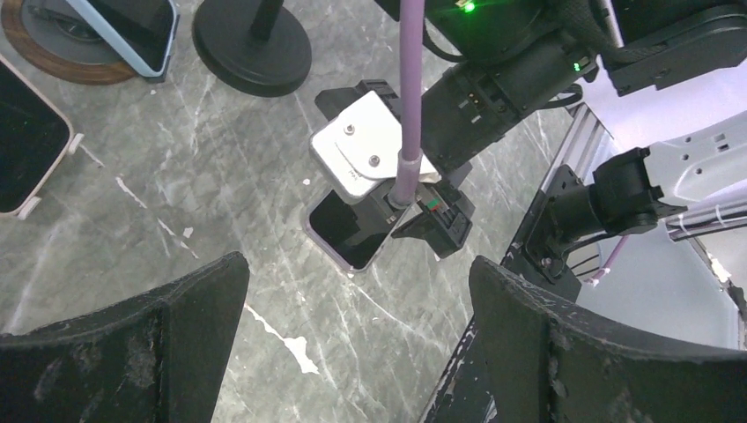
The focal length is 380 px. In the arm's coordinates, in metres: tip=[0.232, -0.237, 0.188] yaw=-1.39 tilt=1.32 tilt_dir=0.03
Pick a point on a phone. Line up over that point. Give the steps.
Phone: at (133, 24)
Where the gripper would land: (249, 312)
Gap right in the image ≈ -0.118 m
Gap up in the image ≈ 0.186 m
Image right, in the arm's axes = (cos(yaw), sin(yaw)) = (cos(-1.39), sin(-1.39)) = (0.180, -0.984)
Image up, in the arm's axes = (-sin(yaw), cos(yaw)) = (0.984, 0.180)
Move = gap right × image right + gap up × image up = -0.118 × (0.180, -0.984) + 0.186 × (0.984, 0.180) = (0.162, 0.150) m
New position = tip + move = (0.232, -0.237) + (0.162, 0.150) = (0.394, -0.087) m
Distance to move = √(0.162² + 0.150²) = 0.221 m
Already lined up (within 0.02 m)? 0.221 ≥ 0.02, so no
